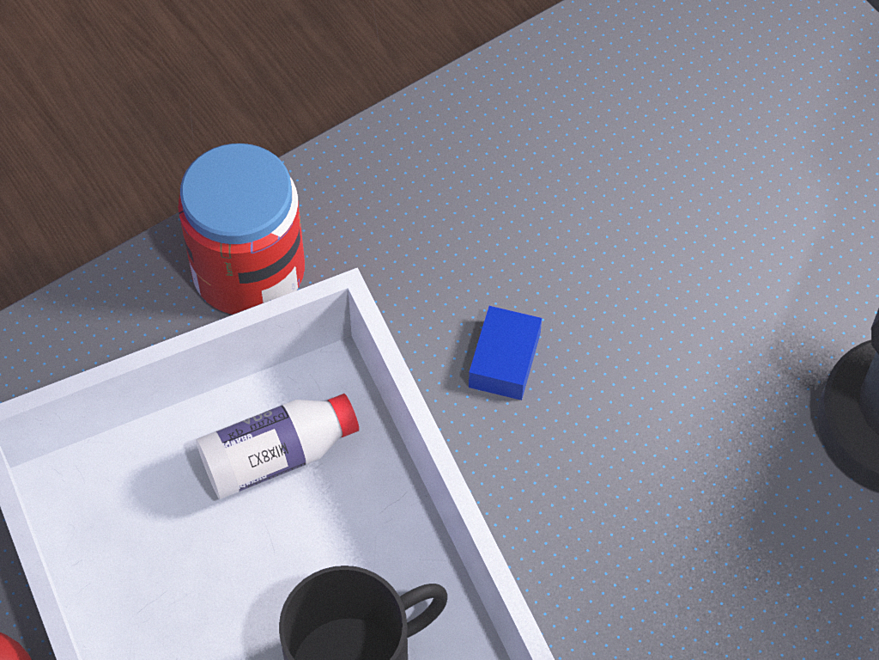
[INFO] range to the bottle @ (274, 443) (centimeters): 136
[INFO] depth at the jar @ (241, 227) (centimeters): 137
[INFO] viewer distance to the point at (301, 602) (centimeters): 127
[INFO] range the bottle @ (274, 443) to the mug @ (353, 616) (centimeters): 14
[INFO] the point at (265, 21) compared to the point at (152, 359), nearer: point at (152, 359)
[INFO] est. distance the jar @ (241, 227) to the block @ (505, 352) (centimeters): 22
